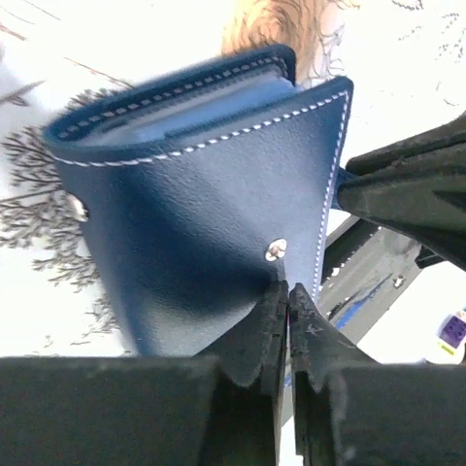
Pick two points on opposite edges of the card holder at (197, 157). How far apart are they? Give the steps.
True span: about 7.4 cm
Opposite edges: (90, 250), (341, 149)
Span in pixels = sqrt((341 - 90)^2 + (250 - 149)^2) = 271 px
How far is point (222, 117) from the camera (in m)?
0.10
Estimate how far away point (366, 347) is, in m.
0.37
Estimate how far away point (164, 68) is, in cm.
10.0
